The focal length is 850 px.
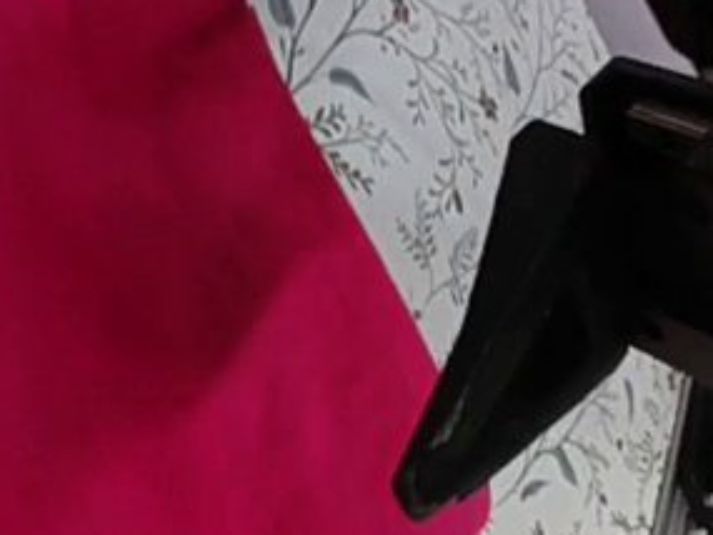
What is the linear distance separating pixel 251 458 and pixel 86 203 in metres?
0.08

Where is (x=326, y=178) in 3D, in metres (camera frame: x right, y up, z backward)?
(-0.010, 0.029, -0.282)

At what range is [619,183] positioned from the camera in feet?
0.55

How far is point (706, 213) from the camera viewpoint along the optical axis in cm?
15.6

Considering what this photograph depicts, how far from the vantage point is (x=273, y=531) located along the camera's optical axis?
0.742 feet

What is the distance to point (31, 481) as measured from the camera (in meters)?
0.17

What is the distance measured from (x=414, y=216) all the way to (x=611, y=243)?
17.5 centimetres

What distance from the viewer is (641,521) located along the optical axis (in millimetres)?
455

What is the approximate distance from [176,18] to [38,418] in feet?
0.41

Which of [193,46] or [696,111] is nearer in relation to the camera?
[696,111]

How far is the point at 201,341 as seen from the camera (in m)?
0.22

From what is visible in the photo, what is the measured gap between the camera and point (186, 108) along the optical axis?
236mm

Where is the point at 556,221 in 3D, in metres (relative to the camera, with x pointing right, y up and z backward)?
(0.037, 0.009, -0.154)

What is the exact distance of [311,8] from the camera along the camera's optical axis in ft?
1.06

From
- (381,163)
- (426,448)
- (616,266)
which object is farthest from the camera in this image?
(381,163)

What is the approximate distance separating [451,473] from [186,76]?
0.468 ft

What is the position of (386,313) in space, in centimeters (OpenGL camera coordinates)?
(1.0, -1.5, -28.5)

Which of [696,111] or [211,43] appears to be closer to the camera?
[696,111]

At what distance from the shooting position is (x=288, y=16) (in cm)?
31.0

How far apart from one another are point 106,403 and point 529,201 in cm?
10.4

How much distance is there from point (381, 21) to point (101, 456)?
246 mm

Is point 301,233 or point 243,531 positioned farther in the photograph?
point 301,233

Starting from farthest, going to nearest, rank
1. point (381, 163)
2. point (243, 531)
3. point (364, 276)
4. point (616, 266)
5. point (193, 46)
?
point (381, 163), point (364, 276), point (193, 46), point (243, 531), point (616, 266)
